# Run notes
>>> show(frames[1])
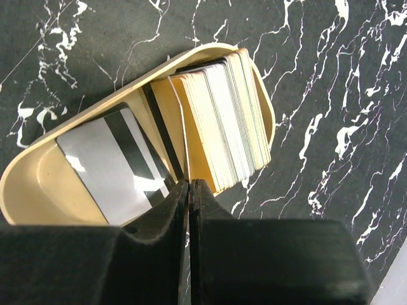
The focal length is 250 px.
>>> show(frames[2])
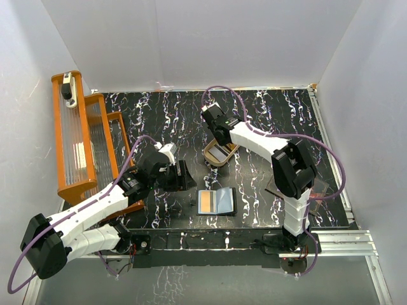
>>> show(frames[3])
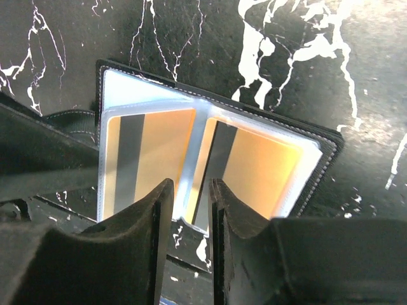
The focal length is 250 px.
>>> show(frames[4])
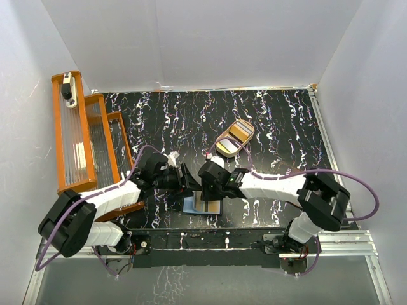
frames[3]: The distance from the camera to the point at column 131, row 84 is 15.4 cm.
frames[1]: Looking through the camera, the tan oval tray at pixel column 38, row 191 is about 17.7 cm away.
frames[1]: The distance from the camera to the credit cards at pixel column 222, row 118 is 16.5 cm.
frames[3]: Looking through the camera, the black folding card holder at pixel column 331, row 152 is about 13.9 cm away.
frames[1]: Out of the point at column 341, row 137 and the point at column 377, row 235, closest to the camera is the point at column 341, row 137.
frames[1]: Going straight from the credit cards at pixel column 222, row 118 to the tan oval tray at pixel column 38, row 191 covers 14.1 cm.
